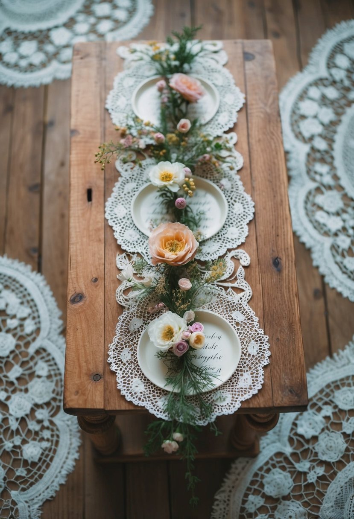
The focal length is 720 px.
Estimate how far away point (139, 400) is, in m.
1.306
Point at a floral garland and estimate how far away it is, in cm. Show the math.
Location: (175, 238)
Endpoints: (168, 38), (194, 503)
Size in pixels = sqrt((194 - 168)^2 + (503 - 38)^2) = 466 px
True size ≈ 89.0 cm
Depth = focal length * true size / size in pixels = 720 * 89.0 / 466 = 137.5 cm
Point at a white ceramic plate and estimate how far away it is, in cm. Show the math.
Location: (208, 354)
Endpoints: (138, 364), (239, 342)
Size in pixels = sqrt((239 - 138)^2 + (364 - 342)^2) = 103 px
True size ≈ 19.2 cm
Depth = focal length * true size / size in pixels = 720 * 19.2 / 103 = 134.2 cm
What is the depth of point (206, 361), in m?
1.336
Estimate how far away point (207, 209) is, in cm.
145.4
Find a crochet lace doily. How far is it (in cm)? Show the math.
Location: (215, 304)
Endpoints: (109, 362), (264, 333)
Size in pixels = sqrt((264 - 109)^2 + (362 - 333)^2) = 158 px
True size ≈ 29.1 cm
Depth = focal length * true size / size in pixels = 720 * 29.1 / 158 = 132.6 cm
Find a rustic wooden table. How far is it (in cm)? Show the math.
Location: (104, 249)
Endpoints: (163, 457), (226, 43)
Size in pixels = sqrt((226 - 163)^2 + (457 - 43)^2) = 419 px
True size ≈ 82.8 cm
Depth = focal length * true size / size in pixels = 720 * 82.8 / 419 = 142.3 cm
